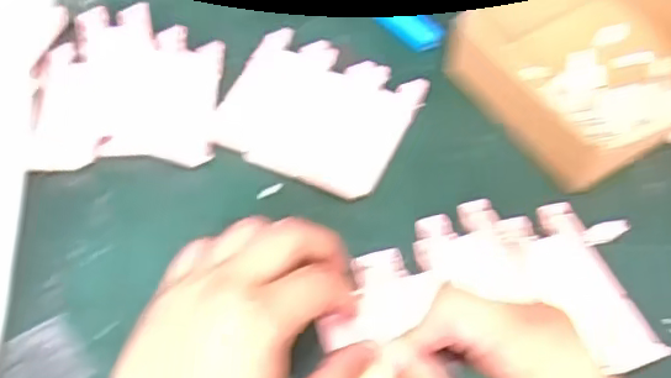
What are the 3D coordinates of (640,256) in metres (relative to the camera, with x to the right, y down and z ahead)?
(0.184, 0.041, 0.414)

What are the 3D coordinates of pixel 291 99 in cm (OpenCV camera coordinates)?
(-3.0, -6.2, 47.2)

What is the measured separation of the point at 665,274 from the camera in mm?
407

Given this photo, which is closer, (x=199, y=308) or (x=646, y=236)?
(x=199, y=308)

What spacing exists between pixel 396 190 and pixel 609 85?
0.18 m

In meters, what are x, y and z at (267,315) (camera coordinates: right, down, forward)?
(-0.031, 0.057, 0.311)

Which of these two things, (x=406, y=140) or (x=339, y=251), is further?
(x=406, y=140)

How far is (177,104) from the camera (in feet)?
1.52

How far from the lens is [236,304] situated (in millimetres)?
313

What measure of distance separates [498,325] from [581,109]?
0.24 metres

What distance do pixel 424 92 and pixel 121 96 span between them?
206 mm

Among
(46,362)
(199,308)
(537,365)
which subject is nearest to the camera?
(537,365)

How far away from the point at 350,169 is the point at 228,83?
4.34 inches

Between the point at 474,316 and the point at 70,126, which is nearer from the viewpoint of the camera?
the point at 474,316

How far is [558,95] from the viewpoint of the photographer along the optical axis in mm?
490

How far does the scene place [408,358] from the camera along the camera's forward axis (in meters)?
0.31

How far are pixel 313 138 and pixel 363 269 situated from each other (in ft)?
0.34

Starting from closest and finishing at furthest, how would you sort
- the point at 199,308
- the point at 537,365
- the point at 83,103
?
1. the point at 537,365
2. the point at 199,308
3. the point at 83,103

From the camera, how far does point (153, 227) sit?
0.42 meters

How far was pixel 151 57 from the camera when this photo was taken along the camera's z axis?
1.562 feet

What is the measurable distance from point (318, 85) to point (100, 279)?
19.4 centimetres

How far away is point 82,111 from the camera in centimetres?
45.6

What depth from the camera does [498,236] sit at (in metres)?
0.41
